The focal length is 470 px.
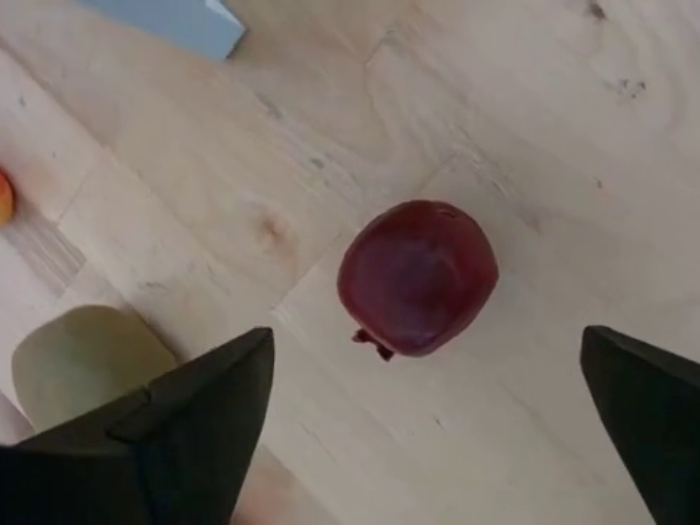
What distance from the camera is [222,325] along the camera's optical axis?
0.198 meters

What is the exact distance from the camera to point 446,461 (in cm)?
17.7

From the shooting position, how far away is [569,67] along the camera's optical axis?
0.463 ft

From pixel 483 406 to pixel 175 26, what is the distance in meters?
0.162

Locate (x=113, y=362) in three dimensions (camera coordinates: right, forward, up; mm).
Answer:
(-87, 179, -37)

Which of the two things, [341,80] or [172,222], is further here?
[172,222]

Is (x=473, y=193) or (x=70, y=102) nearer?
(x=473, y=193)

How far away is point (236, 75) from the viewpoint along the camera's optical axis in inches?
6.96

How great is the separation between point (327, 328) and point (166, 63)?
119 millimetres

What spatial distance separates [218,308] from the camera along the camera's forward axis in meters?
0.197

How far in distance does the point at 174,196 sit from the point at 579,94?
6.02 inches

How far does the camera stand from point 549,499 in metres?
0.167

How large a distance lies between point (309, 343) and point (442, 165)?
0.278 ft

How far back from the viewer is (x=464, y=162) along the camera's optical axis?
156 mm

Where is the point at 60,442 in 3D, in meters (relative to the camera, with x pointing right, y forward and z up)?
(-0.035, 0.059, -0.022)

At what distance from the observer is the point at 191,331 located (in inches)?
8.01

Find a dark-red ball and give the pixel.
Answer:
[419,277]

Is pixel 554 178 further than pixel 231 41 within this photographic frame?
No
